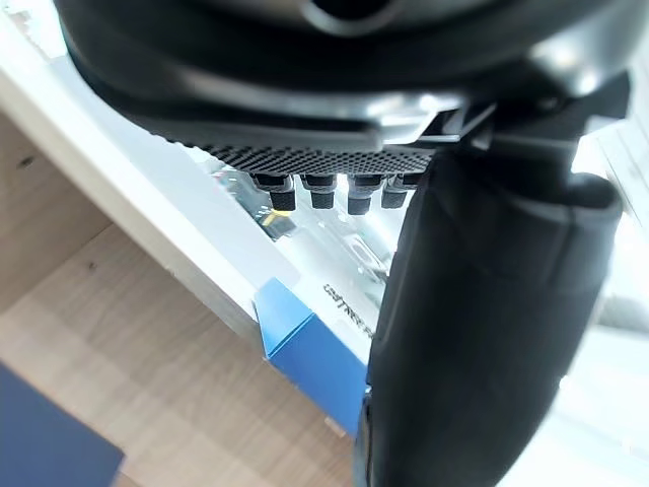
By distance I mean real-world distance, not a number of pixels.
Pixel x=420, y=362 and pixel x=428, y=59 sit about 5 cm from each other.
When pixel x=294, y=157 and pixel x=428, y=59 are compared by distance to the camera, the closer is pixel x=428, y=59.
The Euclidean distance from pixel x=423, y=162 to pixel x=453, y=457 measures 6 cm.
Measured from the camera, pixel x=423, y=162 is 7 cm away.
